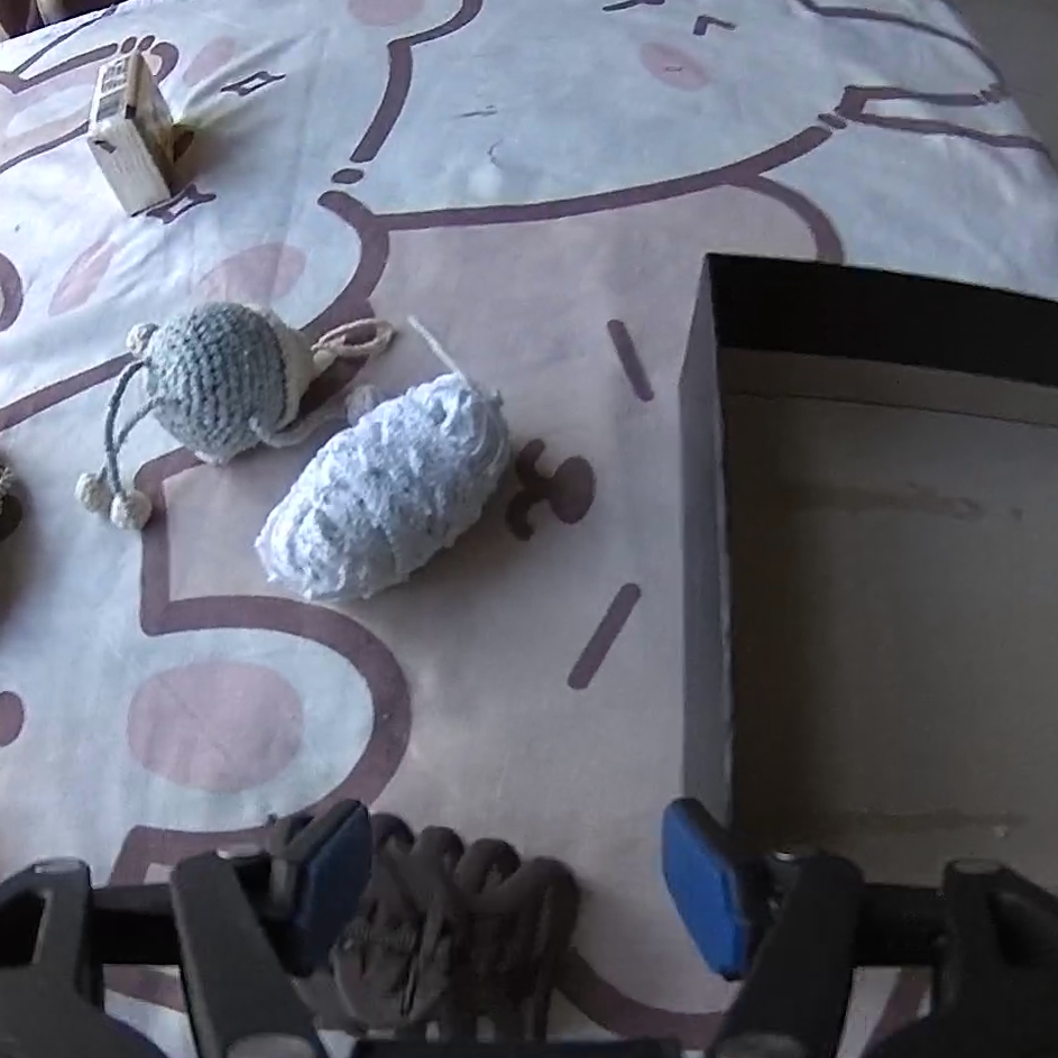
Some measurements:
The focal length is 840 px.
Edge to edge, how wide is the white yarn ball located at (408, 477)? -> Approx. 4.5 centimeters.
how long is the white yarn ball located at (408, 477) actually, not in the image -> Approx. 8.4 centimeters.
